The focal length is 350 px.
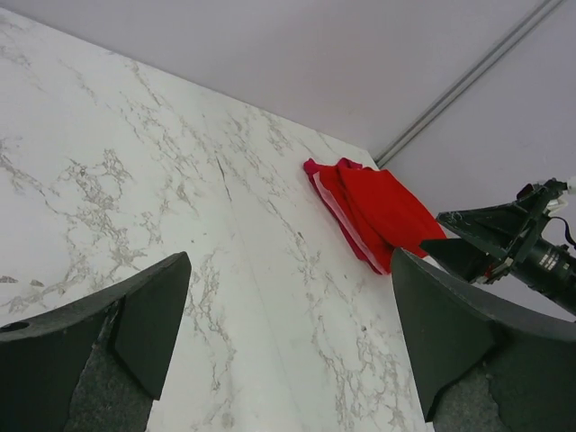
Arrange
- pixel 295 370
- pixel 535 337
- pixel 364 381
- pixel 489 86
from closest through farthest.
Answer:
pixel 535 337, pixel 295 370, pixel 364 381, pixel 489 86

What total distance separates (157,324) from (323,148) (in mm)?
713

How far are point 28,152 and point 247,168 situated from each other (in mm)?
287

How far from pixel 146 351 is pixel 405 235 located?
0.529m

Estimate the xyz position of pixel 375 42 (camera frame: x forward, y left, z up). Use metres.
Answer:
(0.688, -0.162, 0.343)

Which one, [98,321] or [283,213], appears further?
[283,213]

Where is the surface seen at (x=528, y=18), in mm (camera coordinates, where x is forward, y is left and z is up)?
(755, -509, 431)

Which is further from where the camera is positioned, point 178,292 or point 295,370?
point 295,370

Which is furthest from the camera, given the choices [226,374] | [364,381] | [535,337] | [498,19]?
[498,19]

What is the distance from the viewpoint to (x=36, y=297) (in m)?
0.275

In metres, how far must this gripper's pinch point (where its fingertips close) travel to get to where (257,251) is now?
0.314

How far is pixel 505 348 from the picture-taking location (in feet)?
0.231

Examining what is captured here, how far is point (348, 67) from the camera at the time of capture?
0.715 metres

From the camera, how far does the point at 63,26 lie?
1.605 feet

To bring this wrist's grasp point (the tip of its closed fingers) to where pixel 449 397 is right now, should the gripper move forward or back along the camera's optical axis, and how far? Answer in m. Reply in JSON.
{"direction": "back", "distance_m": 0.054}

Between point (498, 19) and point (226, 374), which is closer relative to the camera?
point (226, 374)

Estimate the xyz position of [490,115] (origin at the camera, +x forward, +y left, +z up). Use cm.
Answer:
(80.3, -45.2, 23.4)

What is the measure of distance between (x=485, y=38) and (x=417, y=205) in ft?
1.378

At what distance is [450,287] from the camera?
0.102 metres

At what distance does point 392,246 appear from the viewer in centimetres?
55.7

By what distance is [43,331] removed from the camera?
0.228 ft

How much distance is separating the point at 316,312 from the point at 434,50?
629mm

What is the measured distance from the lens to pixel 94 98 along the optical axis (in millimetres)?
449

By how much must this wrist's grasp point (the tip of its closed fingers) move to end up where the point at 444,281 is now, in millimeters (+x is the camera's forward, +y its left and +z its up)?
(-41, -48, -1)

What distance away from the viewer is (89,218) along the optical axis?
1.127 feet

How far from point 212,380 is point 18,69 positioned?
41.0cm

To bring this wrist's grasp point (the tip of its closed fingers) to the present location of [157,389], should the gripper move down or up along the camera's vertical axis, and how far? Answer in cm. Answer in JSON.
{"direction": "down", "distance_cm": 3.7}
